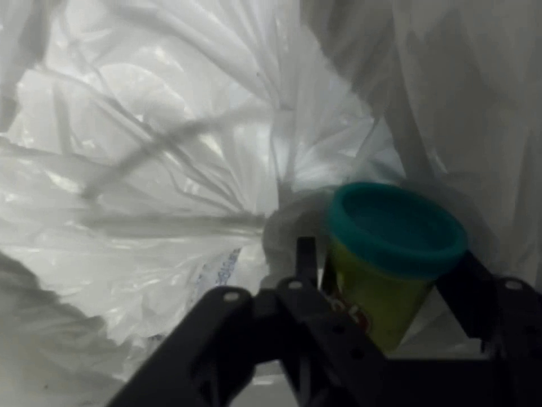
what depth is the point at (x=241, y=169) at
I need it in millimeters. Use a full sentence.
The z-distance from the camera to the point at (x=241, y=169) is 165 millimeters.
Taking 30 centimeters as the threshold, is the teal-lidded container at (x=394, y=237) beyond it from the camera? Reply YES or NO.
NO
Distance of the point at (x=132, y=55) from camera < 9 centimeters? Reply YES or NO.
NO
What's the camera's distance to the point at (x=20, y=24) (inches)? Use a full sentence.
The point at (x=20, y=24) is at a depth of 5.4 inches.
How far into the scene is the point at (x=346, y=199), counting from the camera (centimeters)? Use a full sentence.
Seen from the camera, the point at (x=346, y=199) lies at a depth of 15.2 centimeters.
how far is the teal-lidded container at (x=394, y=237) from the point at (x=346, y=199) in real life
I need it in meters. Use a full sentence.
Measured in 3D, the distance from the point at (x=346, y=199) to the teal-lidded container at (x=394, y=237) is 0.022 meters.
